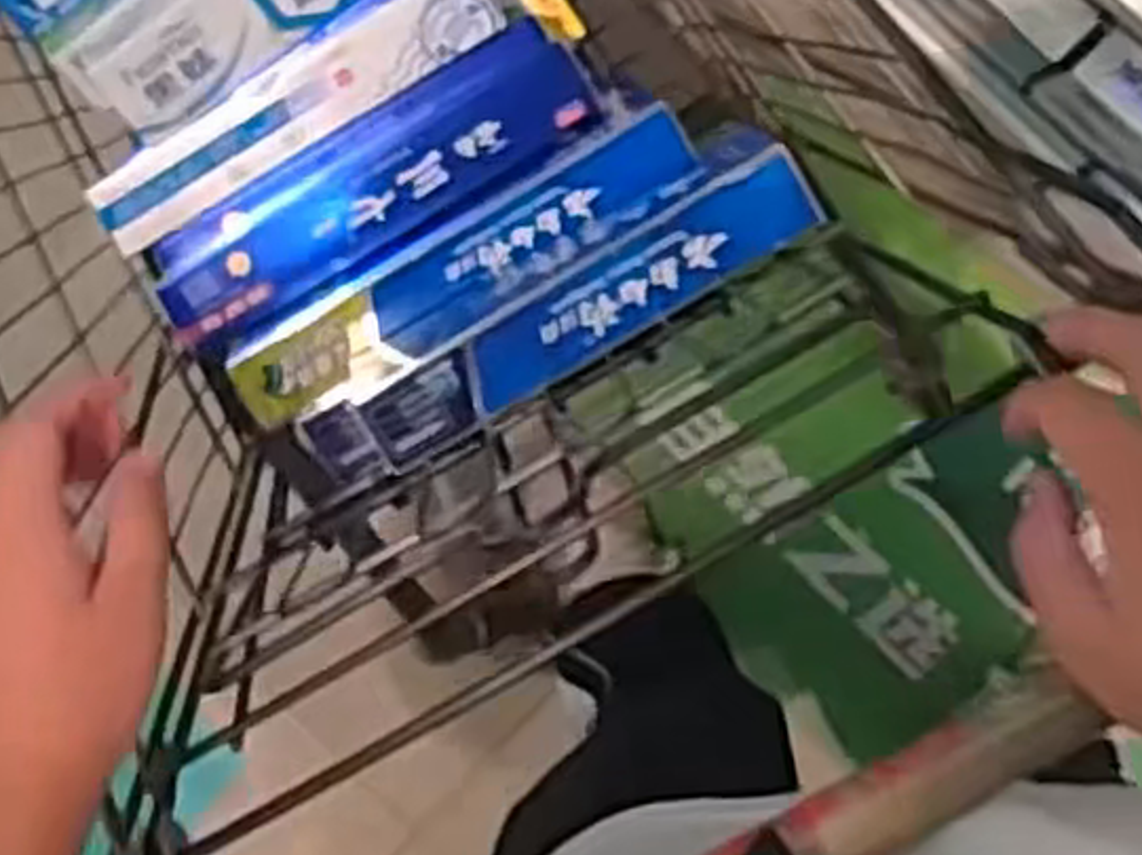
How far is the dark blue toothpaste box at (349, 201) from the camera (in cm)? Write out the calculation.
Edge pixels: (165, 318), (579, 63)
Physical size ≈ 24.1 cm
Apparent size = √((579 − 165)² + (318 − 63)²) = 486 px
Focal length ≈ 1560 px
Distance = focal length × physical size / apparent size = 1560 × 24.1 / 486 = 77.4 cm
